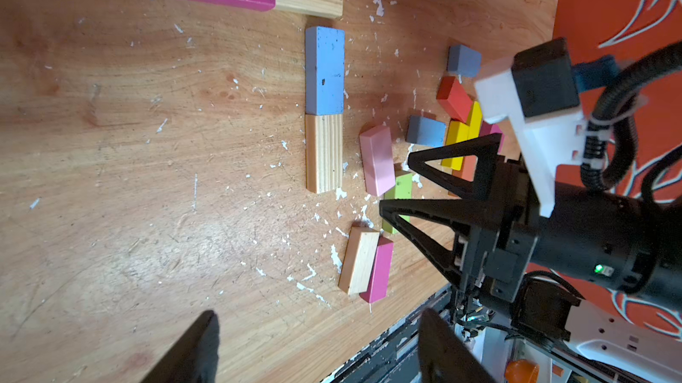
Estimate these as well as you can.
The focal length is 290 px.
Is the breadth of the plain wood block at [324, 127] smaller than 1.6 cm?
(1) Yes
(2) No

(2)

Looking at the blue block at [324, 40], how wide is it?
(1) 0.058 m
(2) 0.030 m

(2)

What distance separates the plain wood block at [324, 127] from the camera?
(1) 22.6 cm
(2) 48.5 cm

(1)

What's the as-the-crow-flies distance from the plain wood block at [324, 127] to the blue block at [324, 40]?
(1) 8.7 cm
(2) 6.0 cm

(2)

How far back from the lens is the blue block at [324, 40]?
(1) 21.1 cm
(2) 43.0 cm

(1)

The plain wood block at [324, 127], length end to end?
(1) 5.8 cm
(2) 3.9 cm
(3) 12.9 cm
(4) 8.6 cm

(1)

